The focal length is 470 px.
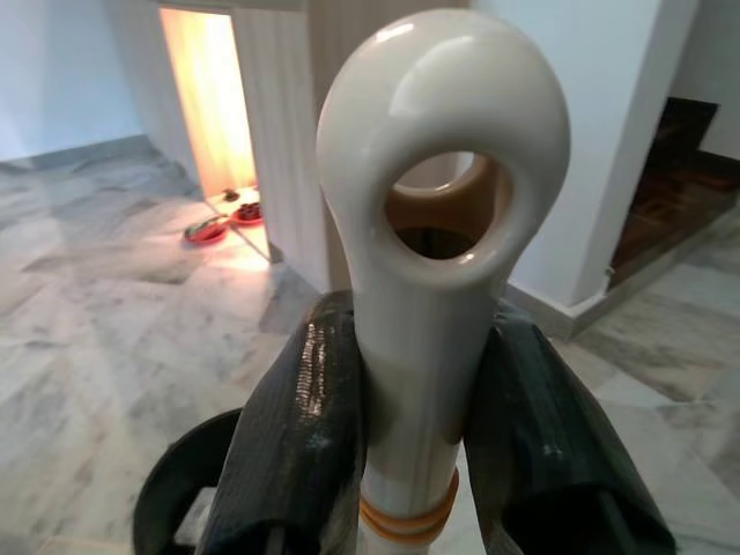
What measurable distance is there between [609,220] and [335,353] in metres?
1.103

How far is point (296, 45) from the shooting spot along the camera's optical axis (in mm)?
963

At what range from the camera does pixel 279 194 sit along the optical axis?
4.250ft

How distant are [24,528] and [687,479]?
48.19 inches

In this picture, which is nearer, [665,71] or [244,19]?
[665,71]

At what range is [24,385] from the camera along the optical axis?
1.101 meters

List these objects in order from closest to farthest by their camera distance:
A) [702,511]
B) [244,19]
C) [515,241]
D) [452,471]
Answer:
[515,241] < [452,471] < [702,511] < [244,19]

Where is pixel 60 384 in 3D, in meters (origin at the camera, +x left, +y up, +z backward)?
(0.736, -0.255, -1.102)

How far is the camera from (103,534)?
834 millimetres

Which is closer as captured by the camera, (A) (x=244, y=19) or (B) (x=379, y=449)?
(B) (x=379, y=449)

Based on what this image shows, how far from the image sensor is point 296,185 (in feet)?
3.889

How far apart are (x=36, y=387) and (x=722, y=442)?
4.928 ft

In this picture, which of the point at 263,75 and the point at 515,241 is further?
the point at 263,75

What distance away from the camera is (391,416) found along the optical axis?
0.253 feet

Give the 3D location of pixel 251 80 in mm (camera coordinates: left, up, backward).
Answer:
(311, 502, -1196)

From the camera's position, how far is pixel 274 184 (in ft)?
4.239

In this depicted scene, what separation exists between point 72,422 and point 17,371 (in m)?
0.265

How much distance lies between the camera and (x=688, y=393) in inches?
40.97

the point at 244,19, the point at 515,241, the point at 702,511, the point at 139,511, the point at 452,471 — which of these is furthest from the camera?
the point at 244,19

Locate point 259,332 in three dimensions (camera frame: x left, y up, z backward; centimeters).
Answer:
(30.2, -14.9, -124.7)

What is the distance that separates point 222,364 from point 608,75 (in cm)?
105.1

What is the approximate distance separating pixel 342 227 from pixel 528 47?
37 mm

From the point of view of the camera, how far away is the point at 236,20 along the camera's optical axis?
1151 mm
